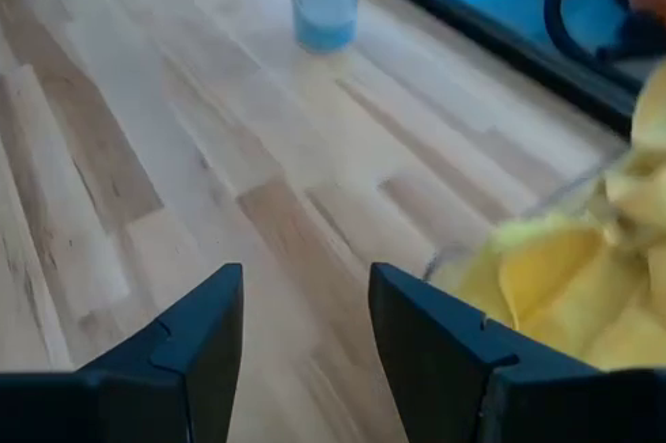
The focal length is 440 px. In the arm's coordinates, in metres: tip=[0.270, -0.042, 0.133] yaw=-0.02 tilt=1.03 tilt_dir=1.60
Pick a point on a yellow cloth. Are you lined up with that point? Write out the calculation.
Yellow cloth: at (583, 279)
Going straight down, the gripper lands at: (311, 420)
Error right in the picture ~ 0.105 m
Error up in the picture ~ 0.030 m
Picture right, in the arm's axes = (cos(yaw), sin(yaw)) = (cos(-0.02), sin(-0.02)) = (1.000, -0.020)
Picture up, in the arm's axes = (-sin(yaw), cos(yaw)) = (0.020, 1.000)
Move = error right * picture right + error up * picture up = 0.105 * (1.000, -0.020) + 0.030 * (0.020, 1.000) = (0.106, 0.028) m
New position = tip + move = (0.270, -0.042) + (0.106, 0.028) = (0.376, -0.014) m
Distance to move = sqrt(0.106**2 + 0.028**2) = 0.110 m
Lined up (within 0.02 m)? 0.110 >= 0.02, so no
